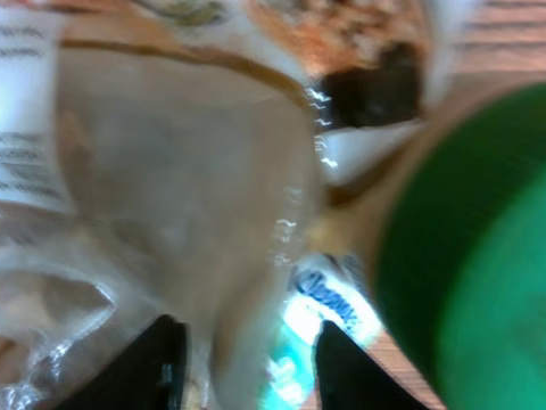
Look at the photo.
Laterally, the green cap lies away from the gripper tips by four centimetres right.
Relative to the camera, the green cap sits at a depth of five centimetres.
